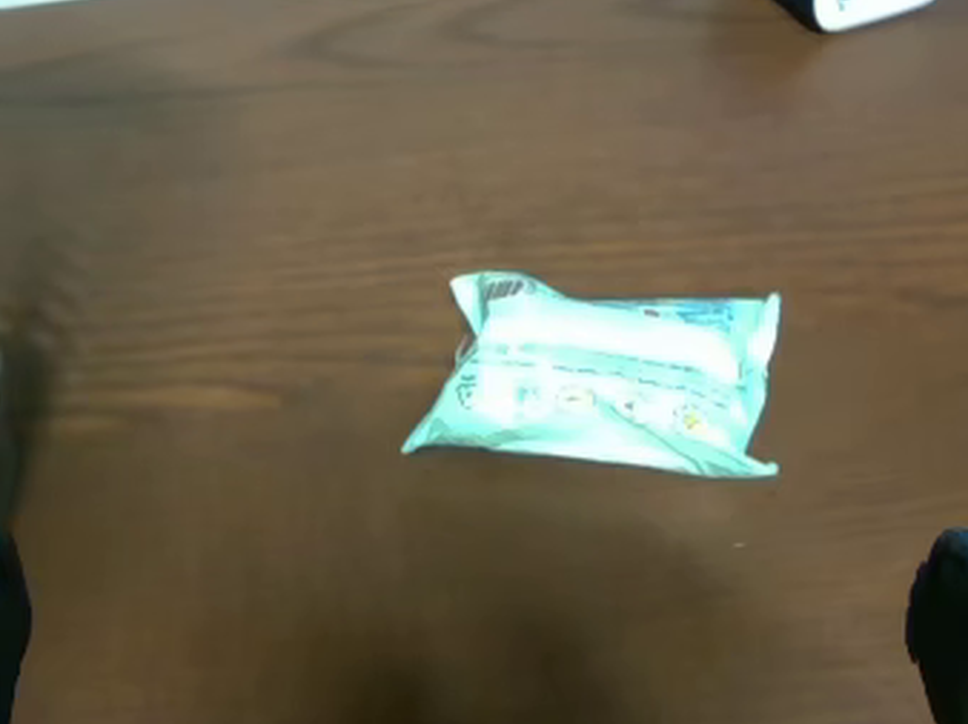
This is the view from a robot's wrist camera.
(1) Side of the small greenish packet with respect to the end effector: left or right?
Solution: Right
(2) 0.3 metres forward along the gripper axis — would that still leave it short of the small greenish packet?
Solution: No
